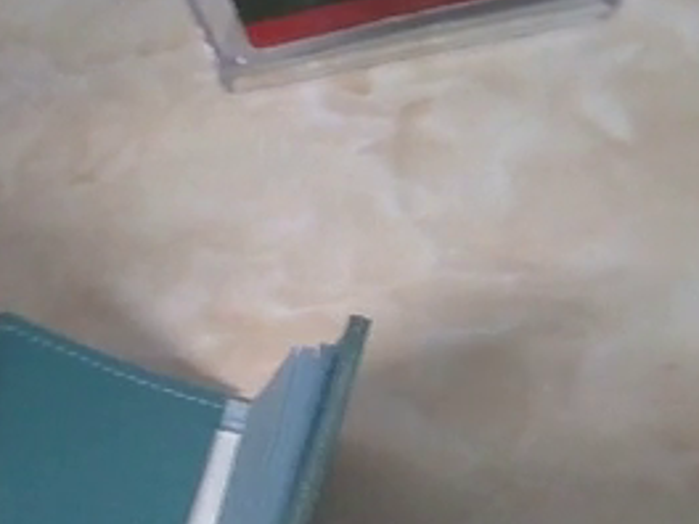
depth reading for the spot at pixel (297,173):
27.2 cm
depth margin the spot at pixel (11,292) over the spot at pixel (581,149):
5.9 cm
the spot at pixel (499,213) depth:
24.0 cm
